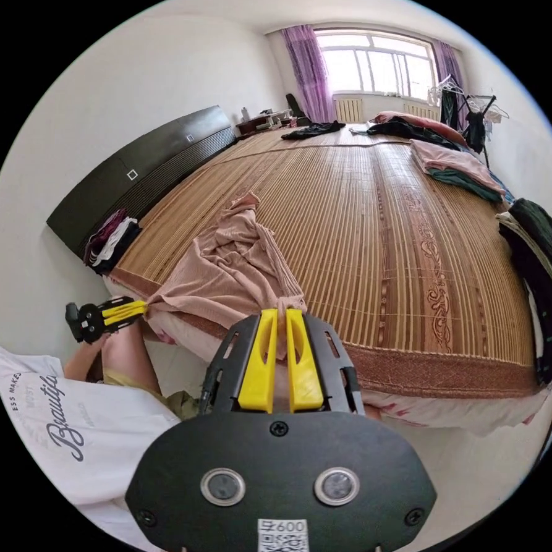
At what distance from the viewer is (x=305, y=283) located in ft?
1.117

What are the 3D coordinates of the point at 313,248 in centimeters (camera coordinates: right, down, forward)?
(8.4, -6.3, 38.9)

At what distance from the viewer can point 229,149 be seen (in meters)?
1.526

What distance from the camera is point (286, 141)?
3.477 feet

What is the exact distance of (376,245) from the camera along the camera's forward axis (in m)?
0.341

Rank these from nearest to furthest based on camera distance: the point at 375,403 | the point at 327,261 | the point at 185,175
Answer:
the point at 375,403 < the point at 327,261 < the point at 185,175

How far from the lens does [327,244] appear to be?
1.257 ft

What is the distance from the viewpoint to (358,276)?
0.314m

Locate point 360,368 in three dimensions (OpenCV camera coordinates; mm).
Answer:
(126, 135, 216)

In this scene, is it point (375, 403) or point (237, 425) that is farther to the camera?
point (375, 403)

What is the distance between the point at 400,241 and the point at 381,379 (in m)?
0.282

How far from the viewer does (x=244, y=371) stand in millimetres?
67

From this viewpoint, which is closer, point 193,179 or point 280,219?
point 280,219

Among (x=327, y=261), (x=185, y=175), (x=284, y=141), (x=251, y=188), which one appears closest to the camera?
(x=327, y=261)

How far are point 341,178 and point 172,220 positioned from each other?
2.525 feet

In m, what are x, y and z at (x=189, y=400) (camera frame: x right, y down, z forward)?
(-0.322, 0.443, 0.486)

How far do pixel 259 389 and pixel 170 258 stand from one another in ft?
2.013

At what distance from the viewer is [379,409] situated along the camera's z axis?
191 mm

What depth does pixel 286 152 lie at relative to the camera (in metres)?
0.859

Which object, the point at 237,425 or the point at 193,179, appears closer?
the point at 237,425

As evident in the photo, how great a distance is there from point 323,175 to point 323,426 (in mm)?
719

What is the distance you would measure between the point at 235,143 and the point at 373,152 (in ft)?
6.322

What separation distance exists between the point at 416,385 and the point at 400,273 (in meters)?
0.197
